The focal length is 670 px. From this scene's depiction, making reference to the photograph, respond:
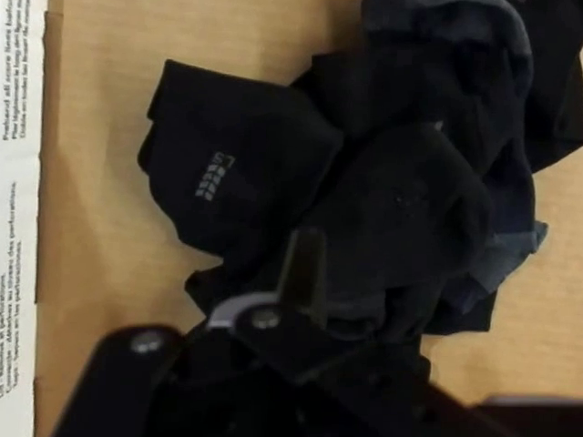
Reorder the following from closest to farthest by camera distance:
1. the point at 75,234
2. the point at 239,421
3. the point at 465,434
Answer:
1. the point at 465,434
2. the point at 239,421
3. the point at 75,234

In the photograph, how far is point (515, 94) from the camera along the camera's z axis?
0.295 m

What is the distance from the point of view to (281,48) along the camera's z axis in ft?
1.091

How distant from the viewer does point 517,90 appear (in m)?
0.296

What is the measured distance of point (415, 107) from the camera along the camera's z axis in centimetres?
29.9

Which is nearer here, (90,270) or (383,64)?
(383,64)

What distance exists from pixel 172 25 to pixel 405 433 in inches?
11.47

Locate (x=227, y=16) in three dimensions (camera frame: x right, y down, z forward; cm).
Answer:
(-3.1, -9.9, 33.3)

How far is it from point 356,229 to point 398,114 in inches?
2.23

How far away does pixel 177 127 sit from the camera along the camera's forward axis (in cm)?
31.8

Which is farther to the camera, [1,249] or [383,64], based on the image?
[1,249]

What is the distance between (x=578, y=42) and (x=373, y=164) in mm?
113

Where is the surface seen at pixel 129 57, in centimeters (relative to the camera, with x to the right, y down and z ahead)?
(-7.9, -8.0, 34.4)

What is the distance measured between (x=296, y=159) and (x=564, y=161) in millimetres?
138

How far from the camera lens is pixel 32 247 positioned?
36.5cm

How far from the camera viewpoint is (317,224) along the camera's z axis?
306 millimetres

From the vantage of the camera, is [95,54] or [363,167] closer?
[363,167]

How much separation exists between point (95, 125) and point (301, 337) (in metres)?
0.270

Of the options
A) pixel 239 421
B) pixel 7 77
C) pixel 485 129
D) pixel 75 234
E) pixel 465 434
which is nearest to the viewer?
pixel 465 434

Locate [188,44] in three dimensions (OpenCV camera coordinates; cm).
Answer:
(-5.0, -8.7, 33.8)

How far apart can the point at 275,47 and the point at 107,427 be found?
26.3 cm

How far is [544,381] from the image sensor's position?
353mm

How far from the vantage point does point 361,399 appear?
89 mm
